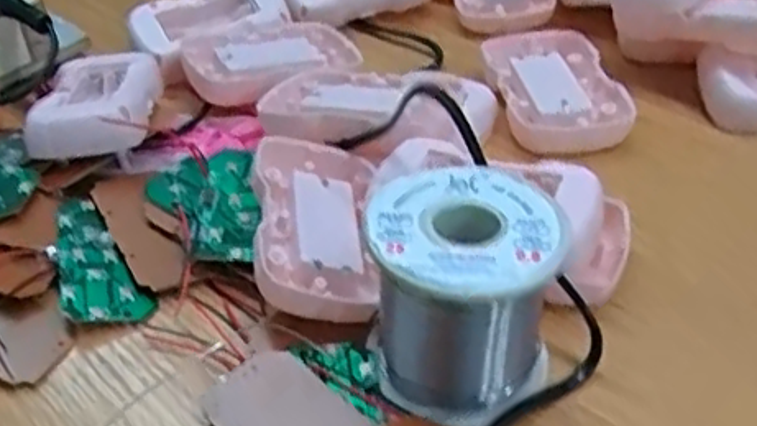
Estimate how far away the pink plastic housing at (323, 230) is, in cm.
36.3
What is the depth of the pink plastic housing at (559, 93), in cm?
44.4
